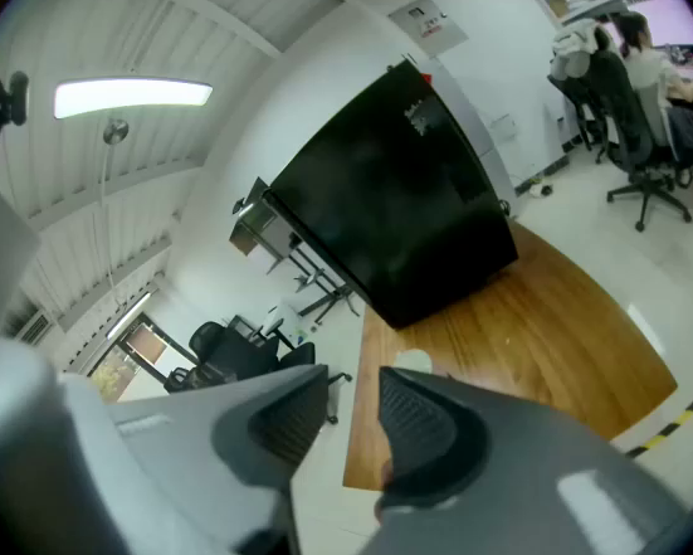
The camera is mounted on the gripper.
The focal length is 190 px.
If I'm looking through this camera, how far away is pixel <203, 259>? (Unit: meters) 2.853 m
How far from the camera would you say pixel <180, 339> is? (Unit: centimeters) 346.6 cm
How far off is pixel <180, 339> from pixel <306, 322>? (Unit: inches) 131.0 in
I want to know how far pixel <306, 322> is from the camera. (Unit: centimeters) 296.9 cm
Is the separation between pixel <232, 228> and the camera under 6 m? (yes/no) Yes
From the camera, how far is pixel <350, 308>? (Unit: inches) 89.6 in
